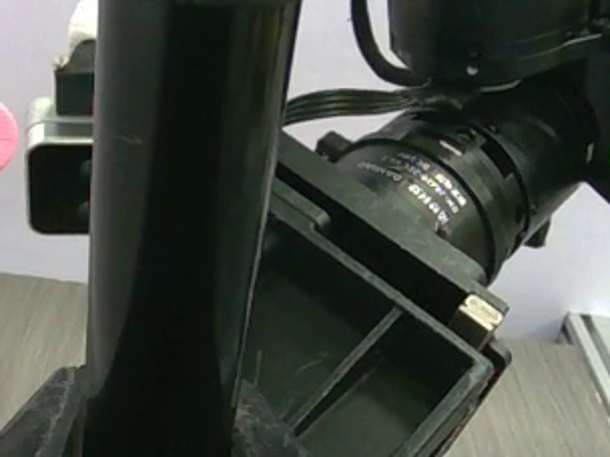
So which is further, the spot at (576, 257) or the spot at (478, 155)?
spot at (576, 257)

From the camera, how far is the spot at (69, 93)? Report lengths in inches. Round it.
10

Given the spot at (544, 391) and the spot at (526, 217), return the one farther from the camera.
spot at (544, 391)

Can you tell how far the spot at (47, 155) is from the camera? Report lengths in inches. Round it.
10

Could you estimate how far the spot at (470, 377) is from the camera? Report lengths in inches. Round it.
8

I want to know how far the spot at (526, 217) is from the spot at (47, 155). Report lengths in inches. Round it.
6

